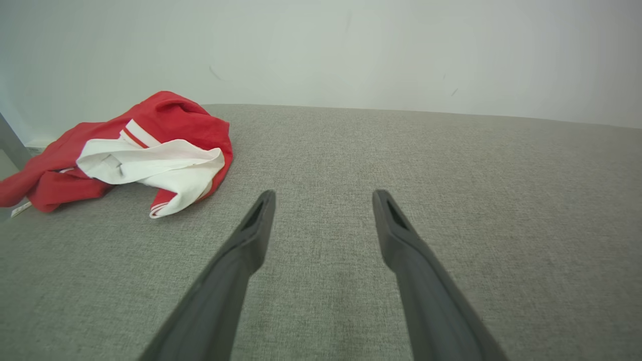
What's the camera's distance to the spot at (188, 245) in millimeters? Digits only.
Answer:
181
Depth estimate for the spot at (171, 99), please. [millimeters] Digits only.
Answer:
222
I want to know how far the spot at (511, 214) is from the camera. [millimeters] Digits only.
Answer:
207
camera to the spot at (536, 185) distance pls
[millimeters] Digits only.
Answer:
239
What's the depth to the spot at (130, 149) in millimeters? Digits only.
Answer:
202
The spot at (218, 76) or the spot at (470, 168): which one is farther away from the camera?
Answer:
spot at (218, 76)
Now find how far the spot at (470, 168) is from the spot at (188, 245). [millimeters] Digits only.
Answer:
282
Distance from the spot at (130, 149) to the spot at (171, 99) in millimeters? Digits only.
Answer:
59
